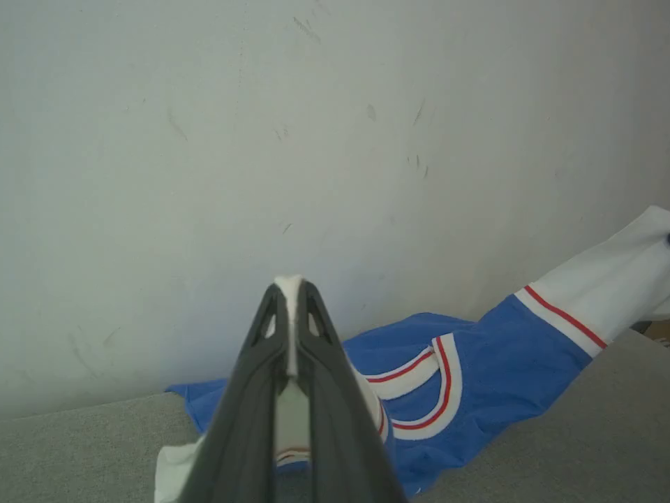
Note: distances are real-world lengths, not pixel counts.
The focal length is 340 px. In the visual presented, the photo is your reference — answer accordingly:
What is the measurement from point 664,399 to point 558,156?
33.0 centimetres

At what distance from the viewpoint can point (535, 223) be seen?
565 millimetres

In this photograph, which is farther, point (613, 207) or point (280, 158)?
point (613, 207)

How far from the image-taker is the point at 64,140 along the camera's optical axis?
25.8 centimetres

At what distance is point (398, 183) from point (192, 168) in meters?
0.23

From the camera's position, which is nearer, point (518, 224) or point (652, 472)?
point (652, 472)

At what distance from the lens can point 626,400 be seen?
0.41 meters

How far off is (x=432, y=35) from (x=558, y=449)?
41.1 centimetres

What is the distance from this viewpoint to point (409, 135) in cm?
39.4

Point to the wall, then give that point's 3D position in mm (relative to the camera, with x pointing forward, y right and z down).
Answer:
(137,139), at (281, -171, -97)

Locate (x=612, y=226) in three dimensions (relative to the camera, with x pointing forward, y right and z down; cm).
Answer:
(67.0, 51.0, -4.7)

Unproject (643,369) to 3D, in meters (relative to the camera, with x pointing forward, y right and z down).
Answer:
(0.479, 0.405, 0.156)

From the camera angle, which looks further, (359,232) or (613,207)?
(613,207)

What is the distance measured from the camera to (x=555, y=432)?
34.3 cm

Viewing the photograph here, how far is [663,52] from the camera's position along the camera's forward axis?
0.52 meters

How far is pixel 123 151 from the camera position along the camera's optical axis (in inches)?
11.06

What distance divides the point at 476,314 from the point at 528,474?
13.34 inches

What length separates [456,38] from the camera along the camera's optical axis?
366 millimetres
